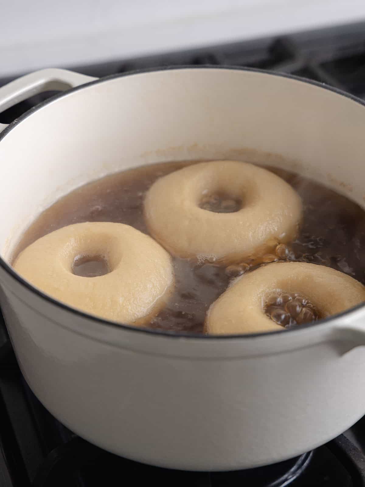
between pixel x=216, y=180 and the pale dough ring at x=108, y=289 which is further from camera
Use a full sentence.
Looking at pixel x=216, y=180 and the pale dough ring at x=108, y=289, the one further back is pixel x=216, y=180.
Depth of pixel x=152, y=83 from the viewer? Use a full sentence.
Pixel x=152, y=83 has a depth from the camera of 64.3 cm.
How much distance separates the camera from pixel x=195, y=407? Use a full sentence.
The camera sees pixel x=195, y=407 at a depth of 43.9 cm.
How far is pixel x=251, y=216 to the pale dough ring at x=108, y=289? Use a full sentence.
distance from pixel x=251, y=216 to the pale dough ring at x=108, y=289 is roughly 12.8 cm
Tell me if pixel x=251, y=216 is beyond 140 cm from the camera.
No
